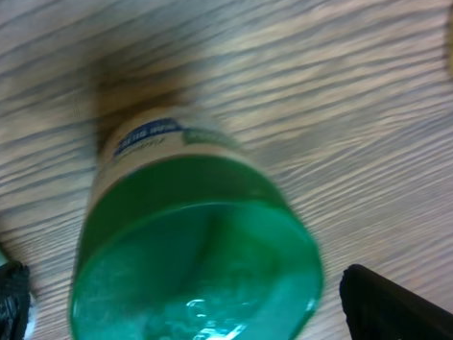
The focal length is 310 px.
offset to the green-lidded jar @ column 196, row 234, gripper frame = 0.0 inches to the right, then 1.1 inches up, then 0.6 inches back
